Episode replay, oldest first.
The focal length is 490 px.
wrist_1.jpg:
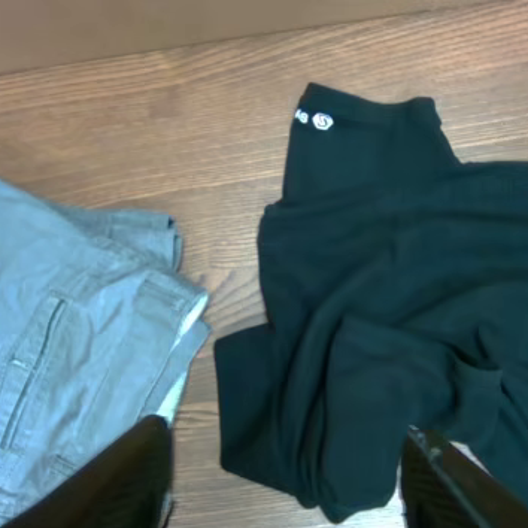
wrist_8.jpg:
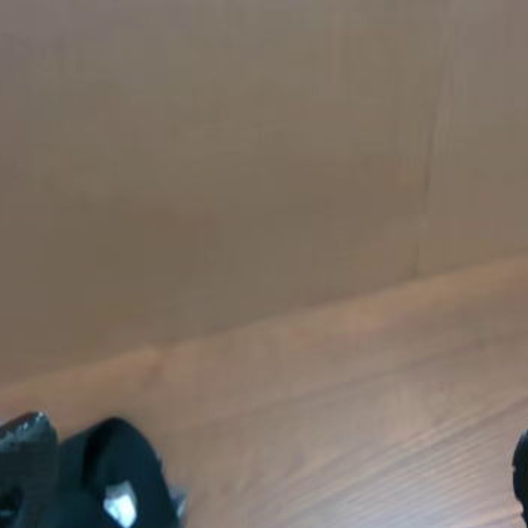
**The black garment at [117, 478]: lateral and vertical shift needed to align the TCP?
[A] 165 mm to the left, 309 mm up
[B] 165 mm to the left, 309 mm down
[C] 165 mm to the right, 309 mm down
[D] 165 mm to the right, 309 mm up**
B

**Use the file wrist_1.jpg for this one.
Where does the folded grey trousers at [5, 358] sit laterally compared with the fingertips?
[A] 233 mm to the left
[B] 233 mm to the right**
A

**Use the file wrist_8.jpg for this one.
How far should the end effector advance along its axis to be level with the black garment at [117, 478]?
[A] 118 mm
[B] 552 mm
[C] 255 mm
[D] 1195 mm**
C

